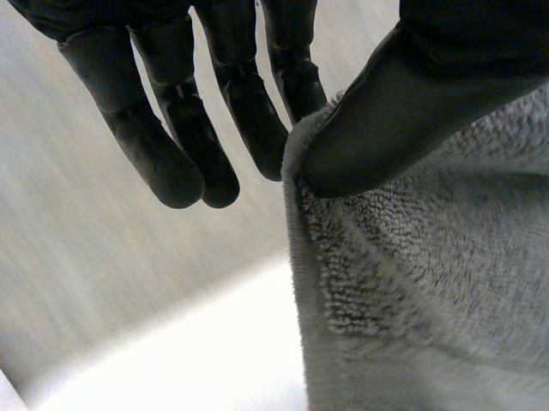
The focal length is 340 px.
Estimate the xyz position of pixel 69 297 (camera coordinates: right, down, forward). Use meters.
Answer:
(-0.327, 0.142, 0.532)

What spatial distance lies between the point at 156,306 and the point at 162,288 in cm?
3.3

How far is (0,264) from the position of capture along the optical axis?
501 millimetres

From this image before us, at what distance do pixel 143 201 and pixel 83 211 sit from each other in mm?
90

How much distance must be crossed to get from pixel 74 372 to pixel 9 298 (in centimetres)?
15.7

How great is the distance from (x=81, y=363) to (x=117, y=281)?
0.148 metres

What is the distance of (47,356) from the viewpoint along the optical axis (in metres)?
0.533

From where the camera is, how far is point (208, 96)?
555 millimetres

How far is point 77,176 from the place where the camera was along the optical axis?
1.688 feet

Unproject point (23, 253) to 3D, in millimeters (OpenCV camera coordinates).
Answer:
(-383, 69, 507)

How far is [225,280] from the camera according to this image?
1.965ft

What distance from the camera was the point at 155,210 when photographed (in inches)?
21.74

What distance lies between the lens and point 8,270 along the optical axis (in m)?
0.504

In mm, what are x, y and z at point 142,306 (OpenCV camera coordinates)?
(-223, 167, 564)

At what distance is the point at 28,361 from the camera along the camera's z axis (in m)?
0.527

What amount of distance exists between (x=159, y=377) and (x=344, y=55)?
0.595 meters

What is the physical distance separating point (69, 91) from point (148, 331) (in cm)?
40.3

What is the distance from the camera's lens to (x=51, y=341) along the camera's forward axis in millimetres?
532
